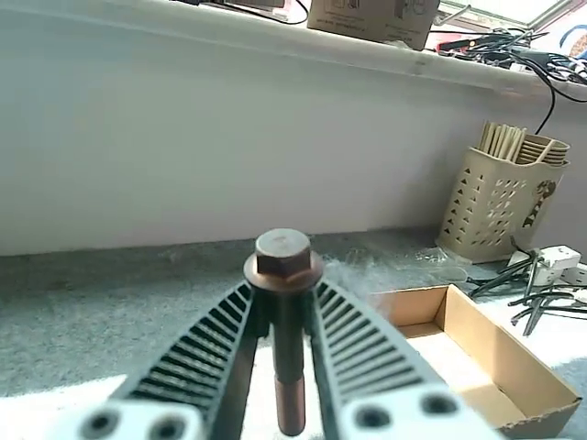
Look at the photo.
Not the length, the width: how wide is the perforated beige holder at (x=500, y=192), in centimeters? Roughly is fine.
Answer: 14 centimetres
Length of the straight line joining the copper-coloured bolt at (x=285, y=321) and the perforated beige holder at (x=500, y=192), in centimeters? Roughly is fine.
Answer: 51 centimetres
